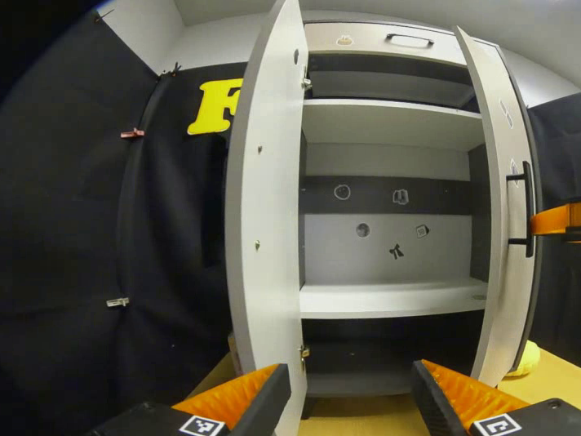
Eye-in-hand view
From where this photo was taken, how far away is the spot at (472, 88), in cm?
Close to 49.9 centimetres.
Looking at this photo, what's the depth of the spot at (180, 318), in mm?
Somewhere near 831 millimetres.
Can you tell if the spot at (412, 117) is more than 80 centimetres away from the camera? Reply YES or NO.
NO.
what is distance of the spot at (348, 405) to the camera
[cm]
I'd say 46.5 centimetres.
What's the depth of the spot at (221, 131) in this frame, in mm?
It's 954 millimetres away.
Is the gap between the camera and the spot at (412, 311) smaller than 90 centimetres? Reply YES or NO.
YES.
